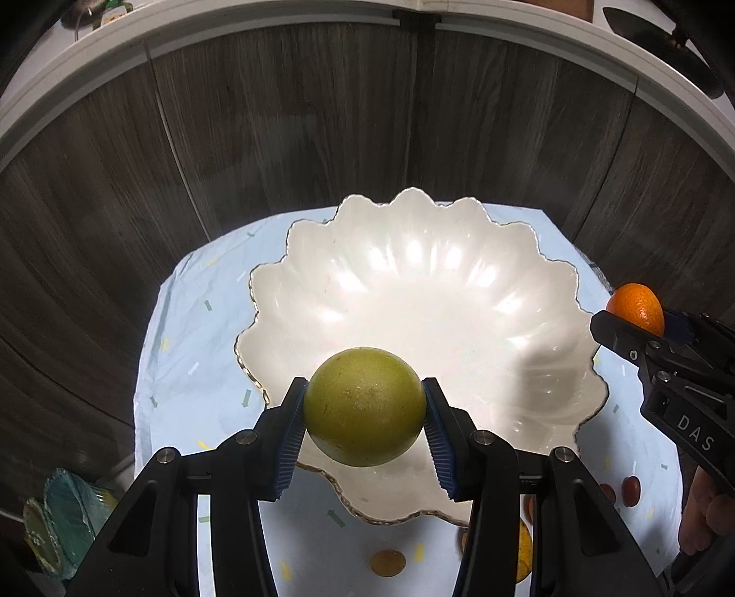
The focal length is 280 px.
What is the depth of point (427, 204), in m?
0.27
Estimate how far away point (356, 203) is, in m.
0.25
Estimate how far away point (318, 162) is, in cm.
42.0
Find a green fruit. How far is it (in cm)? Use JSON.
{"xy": [363, 398], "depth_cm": 8.5}
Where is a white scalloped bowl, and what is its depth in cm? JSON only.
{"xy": [448, 289], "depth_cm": 27.0}
